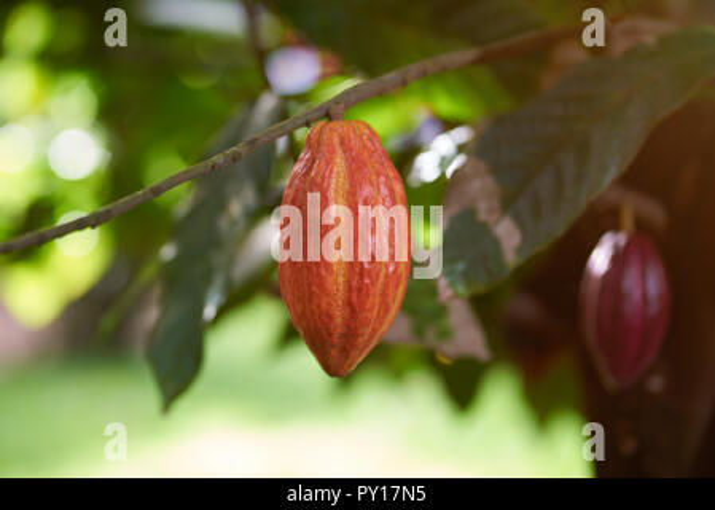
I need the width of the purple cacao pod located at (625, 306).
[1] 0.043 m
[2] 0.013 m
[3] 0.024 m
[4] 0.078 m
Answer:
4
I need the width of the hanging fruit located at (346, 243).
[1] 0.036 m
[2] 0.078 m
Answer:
2
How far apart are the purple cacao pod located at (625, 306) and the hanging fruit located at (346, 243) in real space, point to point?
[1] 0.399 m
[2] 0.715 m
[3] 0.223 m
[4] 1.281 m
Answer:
1
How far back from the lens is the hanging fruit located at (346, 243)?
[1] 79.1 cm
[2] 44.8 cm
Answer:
1
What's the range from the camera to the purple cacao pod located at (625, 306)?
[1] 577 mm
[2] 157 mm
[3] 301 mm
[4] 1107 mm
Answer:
4
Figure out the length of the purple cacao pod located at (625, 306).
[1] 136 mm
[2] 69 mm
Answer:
1
